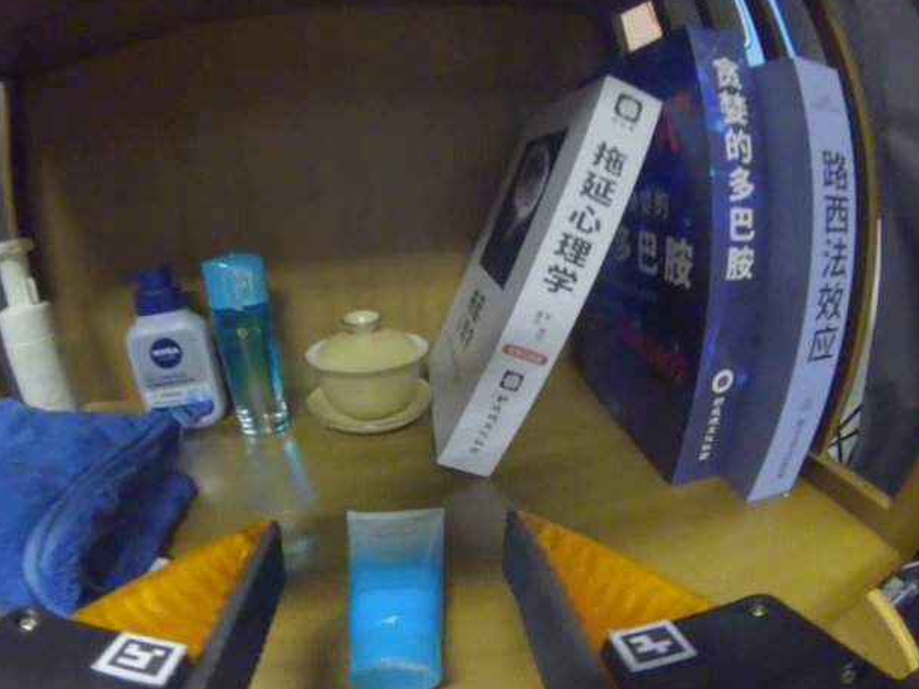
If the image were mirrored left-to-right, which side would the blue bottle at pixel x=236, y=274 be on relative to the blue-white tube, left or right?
right
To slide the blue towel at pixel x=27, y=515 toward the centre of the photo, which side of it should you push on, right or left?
left
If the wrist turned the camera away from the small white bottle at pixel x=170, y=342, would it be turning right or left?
right
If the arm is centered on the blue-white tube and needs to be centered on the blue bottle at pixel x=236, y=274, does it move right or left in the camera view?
left
